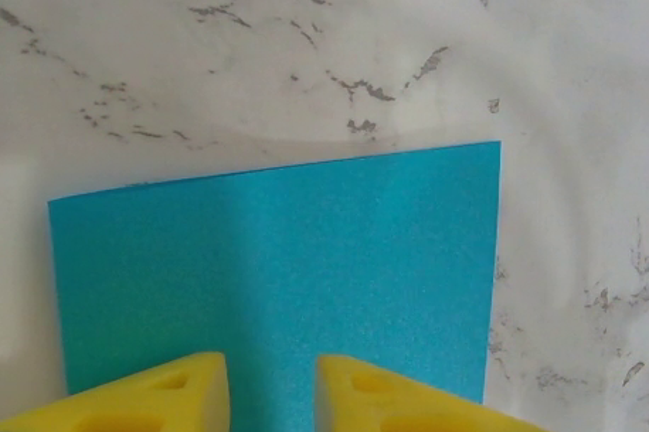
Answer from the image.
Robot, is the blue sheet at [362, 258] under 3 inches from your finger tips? Yep
